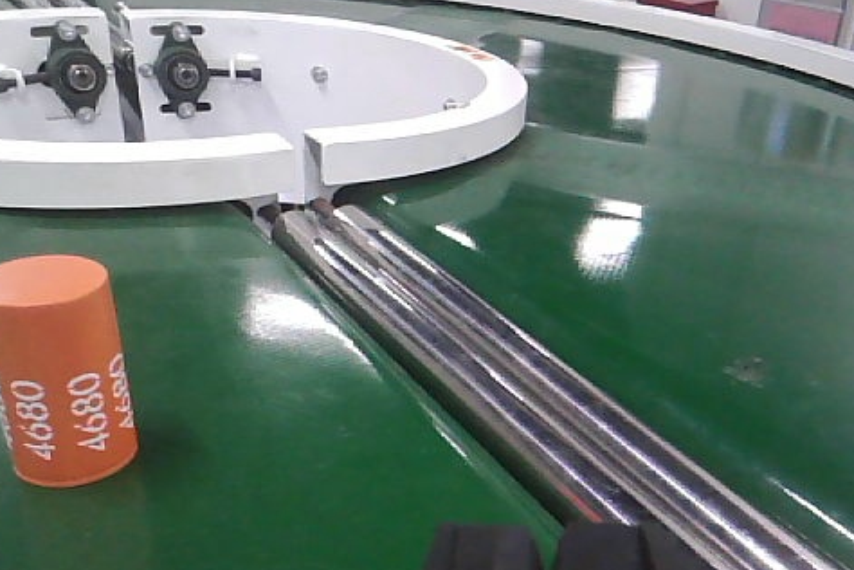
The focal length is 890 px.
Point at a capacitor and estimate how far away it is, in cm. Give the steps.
Position in the image: (54, 372)
Opposite edges: (33, 257), (81, 485)
Size in the image = √((81 − 33)² + (485 − 257)²) = 233 px
Real size ≈ 8.8 cm
Depth = focal length × real size / size in the image = 890 × 8.8 / 233 = 33.6 cm
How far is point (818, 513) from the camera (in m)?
0.370
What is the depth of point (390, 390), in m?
0.425
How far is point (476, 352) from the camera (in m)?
0.462
